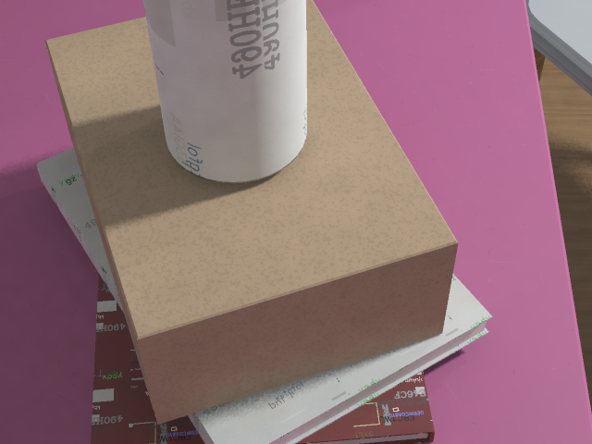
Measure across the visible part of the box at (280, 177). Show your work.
Real size: about 14.3 cm
Opposite edges: (100, 232), (397, 142)
Size in the image = sqrt((397 - 100)^2 + (232 - 142)^2) = 310 px
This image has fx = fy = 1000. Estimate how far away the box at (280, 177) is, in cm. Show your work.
Distance = focal length * real size / size in the image = 1000 * 14.3 / 310 = 46.1 cm
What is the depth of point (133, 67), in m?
0.503
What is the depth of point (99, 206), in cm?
44.4
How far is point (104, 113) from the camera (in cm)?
48.3
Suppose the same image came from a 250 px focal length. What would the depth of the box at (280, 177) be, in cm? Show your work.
Distance = focal length * real size / size in the image = 250 * 14.3 / 310 = 11.5 cm
